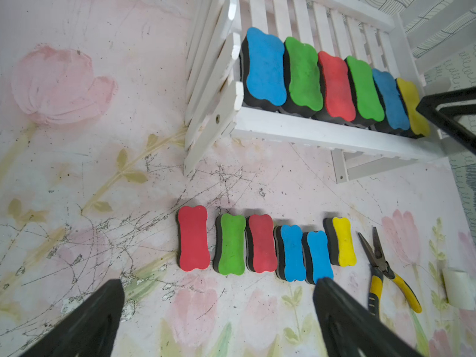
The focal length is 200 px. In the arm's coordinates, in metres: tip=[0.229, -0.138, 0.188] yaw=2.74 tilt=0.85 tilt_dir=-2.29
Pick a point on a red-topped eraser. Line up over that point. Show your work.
Red-topped eraser: pixel (193, 238)
Going straight down, the gripper lands at: (172, 265)
Gap right in the image ≈ 0.021 m
Gap up in the image ≈ 0.029 m
Image right, in the arm's axes = (cos(yaw), sin(yaw)) = (cos(2.74), sin(2.74)) = (-0.920, 0.391)
Image up, in the arm's axes = (-sin(yaw), cos(yaw)) = (-0.391, -0.920)
Move = gap right × image right + gap up × image up = 0.021 × (-0.920, 0.391) + 0.029 × (-0.391, -0.920) = (-0.031, -0.018) m
Goal = tip + move = (0.229, -0.138) + (-0.031, -0.018) = (0.198, -0.156) m
Distance to move = √((-0.031)² + (-0.018)²) = 0.036 m
Lined up before the move (within 0.02 m)? 0.036 ≥ 0.02, so no
